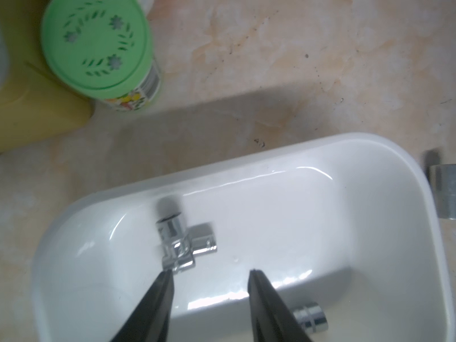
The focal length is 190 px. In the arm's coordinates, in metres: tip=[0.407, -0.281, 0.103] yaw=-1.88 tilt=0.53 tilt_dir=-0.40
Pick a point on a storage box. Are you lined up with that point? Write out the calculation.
Storage box: pixel (275, 183)
Spot straight below the gripper: (212, 235)
Gap right in the image ≈ 0.059 m
Gap up in the image ≈ 0.044 m
Image right, in the arm's axes = (cos(yaw), sin(yaw)) = (cos(-1.88), sin(-1.88)) = (-0.304, -0.953)
Image up, in the arm's axes = (-sin(yaw), cos(yaw)) = (0.953, -0.304)
Move = gap right × image right + gap up × image up = 0.059 × (-0.304, -0.953) + 0.044 × (0.953, -0.304) = (0.024, -0.070) m
Target = tip + move = (0.407, -0.281) + (0.024, -0.070) = (0.431, -0.351) m
Length of the move = √(0.024² + (-0.070)²) = 0.074 m
Lined up (within 0.02 m)? 0.074 ≥ 0.02, so no
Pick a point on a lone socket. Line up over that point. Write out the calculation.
Lone socket: pixel (309, 319)
Spot straight below the gripper: (212, 235)
Gap right in the image ≈ 0.090 m
Gap up in the image ≈ -0.073 m
Image right, in the arm's axes = (cos(yaw), sin(yaw)) = (cos(-1.88), sin(-1.88)) = (-0.304, -0.953)
Image up, in the arm's axes = (-sin(yaw), cos(yaw)) = (0.953, -0.304)
Move = gap right × image right + gap up × image up = 0.090 × (-0.304, -0.953) + (-0.073) × (0.953, -0.304) = (-0.097, -0.064) m
Target = tip + move = (0.407, -0.281) + (-0.097, -0.064) = (0.310, -0.345) m
Length of the move = √((-0.097)² + (-0.064)²) = 0.116 m
Lined up before the move (within 0.02 m)? 0.116 ≥ 0.02, so no
